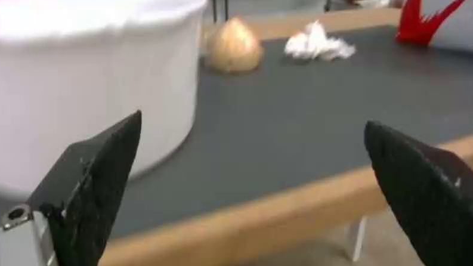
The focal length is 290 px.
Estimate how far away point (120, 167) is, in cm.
10.8
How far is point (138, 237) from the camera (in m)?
0.185
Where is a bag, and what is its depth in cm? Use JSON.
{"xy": [459, 5], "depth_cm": 44.2}
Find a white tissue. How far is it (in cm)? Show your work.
Pixel: (312, 44)
Edge pixels: (319, 58), (321, 25)
Span in pixels = √((321 - 319)² + (58 - 25)²) = 33 px
Real span ≈ 5.1 cm
Depth = focal length × real span / span in pixels = 290 × 5.1 / 33 = 44.8 cm
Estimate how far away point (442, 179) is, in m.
0.085
